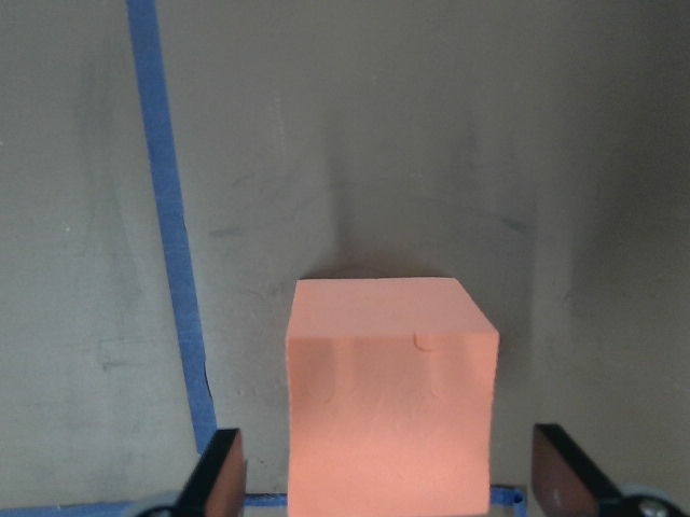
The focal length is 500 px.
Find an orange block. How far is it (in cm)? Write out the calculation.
Pixel: (391, 355)
Edges: (290, 397), (492, 397)
Apparent size = 492 - 290 = 202 px
Physical size ~ 5.7 cm
Depth = focal length * physical size / apparent size = 500 * 5.7 / 202 = 14.1 cm
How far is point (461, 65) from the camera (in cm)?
17.6
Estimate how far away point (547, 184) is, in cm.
18.6
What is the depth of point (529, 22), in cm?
17.2
